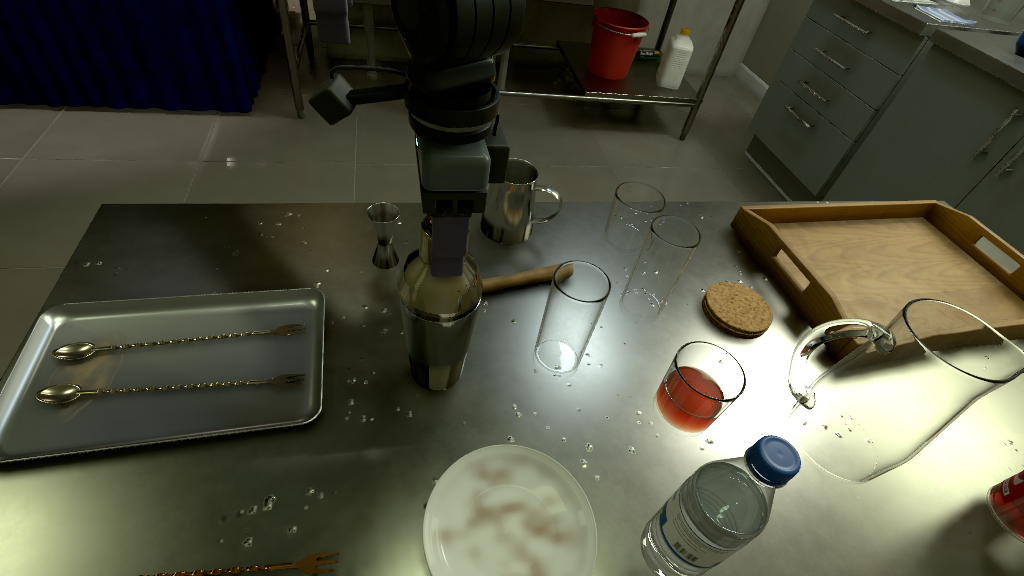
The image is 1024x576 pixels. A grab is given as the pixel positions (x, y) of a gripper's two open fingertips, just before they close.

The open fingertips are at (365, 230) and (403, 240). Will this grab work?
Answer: Yes

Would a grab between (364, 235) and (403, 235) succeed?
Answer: Yes

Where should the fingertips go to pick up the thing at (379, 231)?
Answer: [[355, 238], [411, 233]]

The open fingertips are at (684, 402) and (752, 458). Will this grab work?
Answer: No

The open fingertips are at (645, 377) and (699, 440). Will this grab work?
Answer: No

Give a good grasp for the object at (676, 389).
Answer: [[657, 371], [718, 424]]

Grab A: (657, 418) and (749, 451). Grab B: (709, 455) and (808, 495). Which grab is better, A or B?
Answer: B

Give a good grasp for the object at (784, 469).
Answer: [[730, 444], [788, 503]]

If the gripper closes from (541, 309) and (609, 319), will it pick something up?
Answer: Yes

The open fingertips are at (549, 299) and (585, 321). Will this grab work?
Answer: No

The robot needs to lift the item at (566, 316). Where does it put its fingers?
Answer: [[536, 300], [609, 323]]

